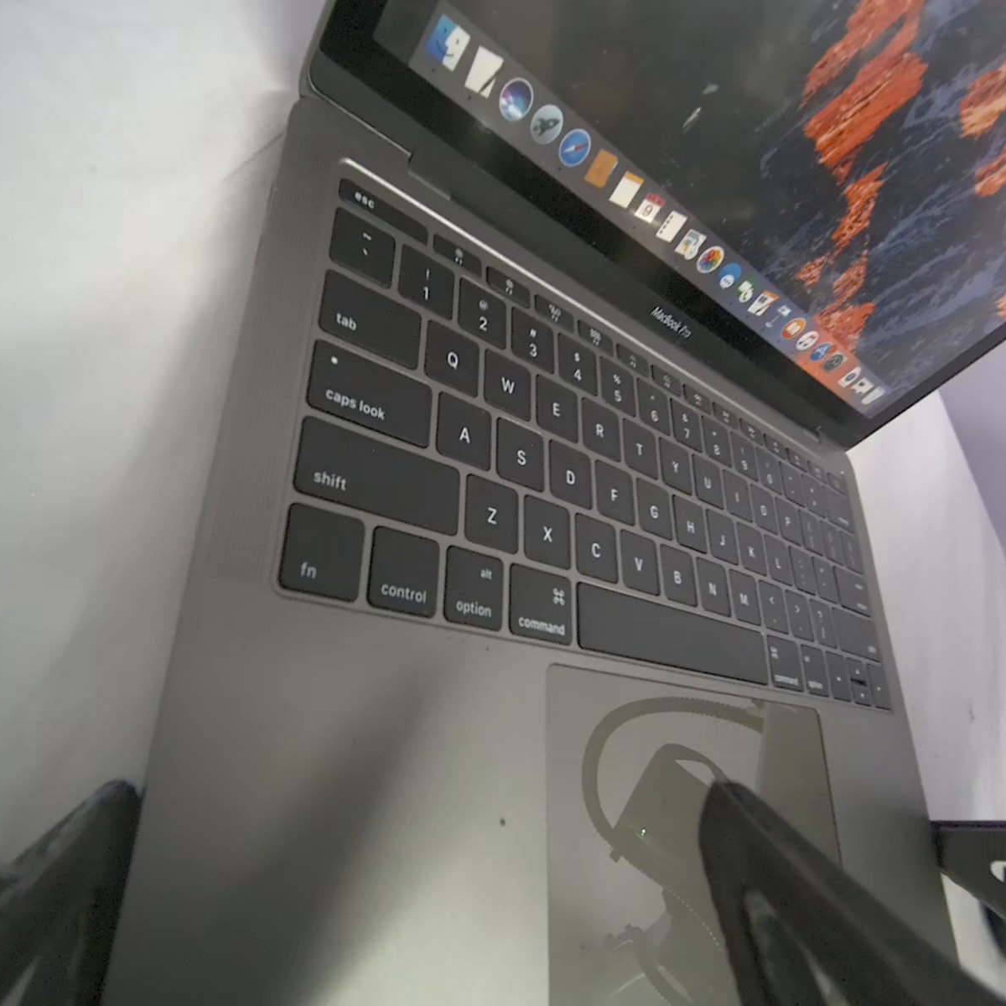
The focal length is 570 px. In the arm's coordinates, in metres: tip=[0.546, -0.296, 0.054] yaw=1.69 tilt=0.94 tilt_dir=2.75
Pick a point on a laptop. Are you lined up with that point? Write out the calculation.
Laptop: pixel (643, 239)
Going straight down, the gripper lands at: (386, 801)
Offset right in the image ~ 0.086 m
Offset up in the image ~ 0.153 m
Image right, in the arm's axes = (cos(yaw), sin(yaw)) = (cos(1.69), sin(1.69)) = (-0.119, 0.993)
Image up, in the arm's axes = (-sin(yaw), cos(yaw)) = (-0.993, -0.119)
Move = offset right * image right + offset up * image up = 0.086 * (-0.119, 0.993) + 0.153 * (-0.993, -0.119) = (-0.162, 0.067) m
Goal = tip + move = (0.546, -0.296) + (-0.162, 0.067) = (0.384, -0.229) m
Distance to move = sqrt((-0.162)**2 + 0.067**2) = 0.175 m
Lined up (within 0.02 m)? 0.175 >= 0.02, so no
